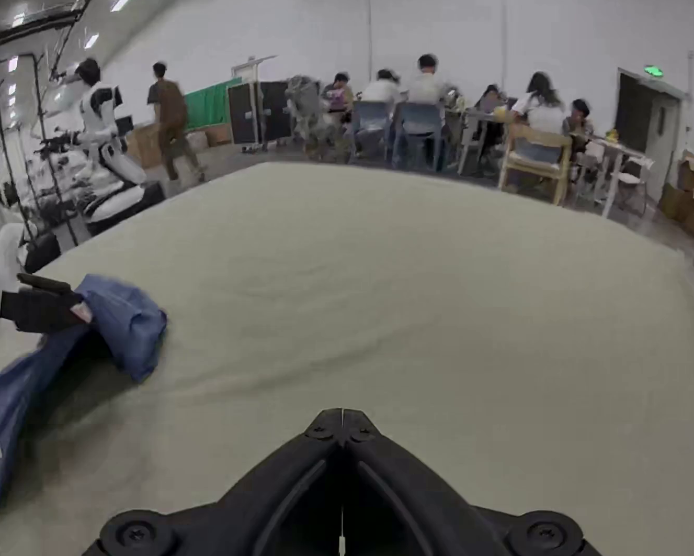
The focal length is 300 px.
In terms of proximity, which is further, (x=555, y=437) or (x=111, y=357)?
(x=111, y=357)

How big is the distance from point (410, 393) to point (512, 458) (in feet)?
0.434

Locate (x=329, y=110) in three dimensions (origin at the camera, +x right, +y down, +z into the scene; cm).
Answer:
(-22.3, -224.9, 361.8)

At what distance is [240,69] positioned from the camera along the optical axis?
619.9 centimetres

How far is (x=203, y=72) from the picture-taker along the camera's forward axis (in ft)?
21.987

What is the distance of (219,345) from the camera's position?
37.3 centimetres

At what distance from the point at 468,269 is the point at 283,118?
5.863m

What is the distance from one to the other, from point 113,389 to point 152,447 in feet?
0.397

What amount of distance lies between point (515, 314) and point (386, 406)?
253mm

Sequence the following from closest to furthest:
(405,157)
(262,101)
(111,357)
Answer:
(111,357) → (405,157) → (262,101)

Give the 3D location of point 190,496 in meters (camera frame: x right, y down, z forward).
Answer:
(-0.148, 0.205, 0.205)

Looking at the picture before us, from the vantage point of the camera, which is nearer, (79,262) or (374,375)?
(374,375)

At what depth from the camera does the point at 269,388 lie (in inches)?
12.46

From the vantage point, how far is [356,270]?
51.5 centimetres

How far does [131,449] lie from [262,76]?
8009 millimetres

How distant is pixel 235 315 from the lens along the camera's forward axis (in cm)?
42.3

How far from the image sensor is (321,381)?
0.325 meters

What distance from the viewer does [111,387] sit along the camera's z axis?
11.89 inches

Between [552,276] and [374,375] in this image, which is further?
[552,276]

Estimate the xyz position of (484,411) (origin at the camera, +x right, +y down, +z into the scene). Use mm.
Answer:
(149, 143, 279)

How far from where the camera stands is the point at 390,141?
3.021 meters

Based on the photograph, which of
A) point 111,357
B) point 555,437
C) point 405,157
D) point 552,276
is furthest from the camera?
point 405,157

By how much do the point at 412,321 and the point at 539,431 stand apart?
21.9 centimetres
